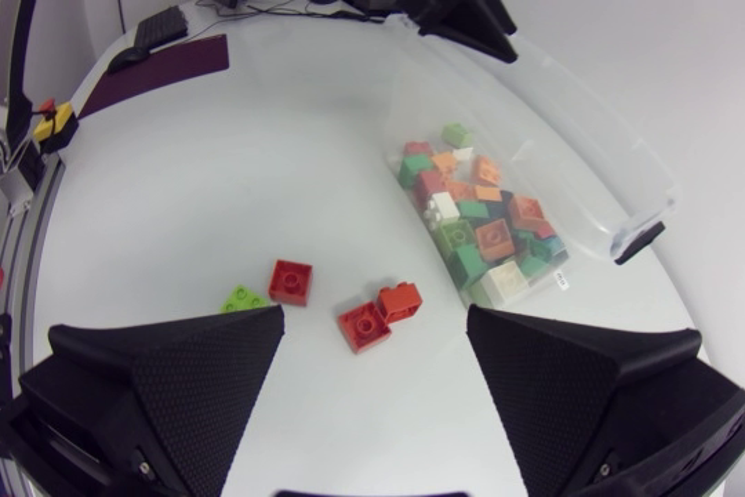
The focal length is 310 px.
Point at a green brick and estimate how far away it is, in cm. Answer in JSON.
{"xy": [417, 163], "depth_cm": 30.9}
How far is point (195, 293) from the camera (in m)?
0.250
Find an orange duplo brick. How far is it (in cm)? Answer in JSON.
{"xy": [494, 236], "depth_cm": 21.8}
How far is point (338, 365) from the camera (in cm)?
23.8
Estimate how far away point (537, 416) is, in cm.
6.6
